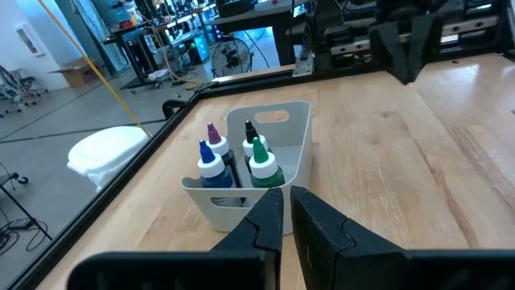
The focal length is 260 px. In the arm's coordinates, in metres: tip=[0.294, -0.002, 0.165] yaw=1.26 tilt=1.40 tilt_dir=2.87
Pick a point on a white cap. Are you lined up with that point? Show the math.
White cap: at (263, 169)
Where the gripper would land if lowered vertically: below the image
Gap right in the image ≈ -0.022 m
Gap up in the image ≈ 0.131 m
Image right, in the arm's axes = (cos(yaw), sin(yaw)) = (cos(1.26), sin(1.26)) = (0.306, 0.952)
Image up, in the arm's axes = (-sin(yaw), cos(yaw)) = (-0.952, 0.306)
Move = gap right × image right + gap up × image up = -0.022 × (0.306, 0.952) + 0.131 × (-0.952, 0.306) = (-0.131, 0.019) m
Goal = tip + move = (0.294, -0.002) + (-0.131, 0.019) = (0.163, 0.017) m
Length of the move = √((-0.131)² + 0.019²) = 0.132 m
Lined up (within 0.02 m)? 0.132 ≥ 0.02, so no
